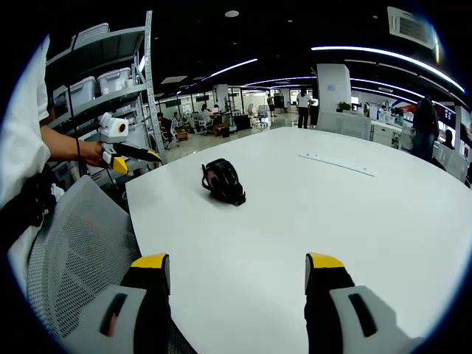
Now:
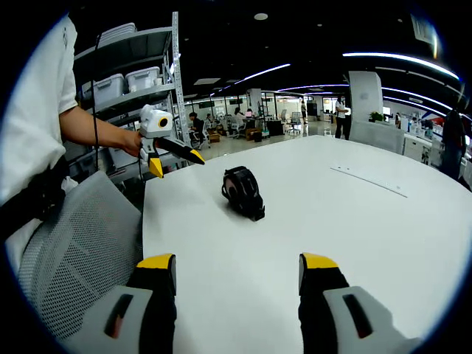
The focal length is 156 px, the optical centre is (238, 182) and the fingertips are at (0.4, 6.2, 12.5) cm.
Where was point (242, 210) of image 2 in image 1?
[225, 197]
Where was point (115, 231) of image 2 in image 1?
[107, 233]
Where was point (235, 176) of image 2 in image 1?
[217, 167]
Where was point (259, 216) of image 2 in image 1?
[241, 201]
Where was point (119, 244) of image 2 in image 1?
[114, 245]
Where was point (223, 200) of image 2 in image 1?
[204, 191]
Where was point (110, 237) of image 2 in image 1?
[102, 240]
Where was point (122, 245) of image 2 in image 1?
[116, 246]
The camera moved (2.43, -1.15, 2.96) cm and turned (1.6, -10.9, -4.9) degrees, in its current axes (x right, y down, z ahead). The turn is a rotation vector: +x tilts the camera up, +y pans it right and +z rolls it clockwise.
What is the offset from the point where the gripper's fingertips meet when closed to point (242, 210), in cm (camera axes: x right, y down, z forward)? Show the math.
In image 1: (225, 197)
Lens distortion: small
Without the rotation = (225, 197) rotated by (-1.6, 10.9, 4.9) degrees = (253, 202)
Parallax in x = 253 - 242 = 11 px
Pixels from centre = 253 - 238 = 15 px
Depth = (focal length * move right - pixels from centre * move ahead) / parallax = (156 * 2.43 - 15 * 2.96) / 11 = (379.08 - 44.4) / 11 = 334.68 / 11 = 30.4 cm
Right of the camera = (x - centre x) * depth / focal length = (242 - 238) * 30.4 / 156 = 0.8 cm
Down from the camera = (y - centre y) * depth / focal length = (210 - 182) * 30.4 / 156 = 5.5 cm
From the fingertips = (right, down, depth) - fingertips = (0.8, 5.5, 30.4) - (0.4, 6.2, 12.5) = (0.4, -0.7, 17.9) cm
Between the fingers? no
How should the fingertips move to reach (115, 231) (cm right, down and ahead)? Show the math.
In image 1: (107, 233)
Lens distortion: too large to triangulate
Depth by eye: about 22.1 cm
Right of the camera: about -23.8 cm
Down from the camera: about 9.6 cm
From the fingertips = (right, down, depth) - fingertips = (-23.8, 9.6, 22.1) - (0.4, 6.2, 12.5) = (-24.2, 3.4, 9.6) cm
Between the fingers? no
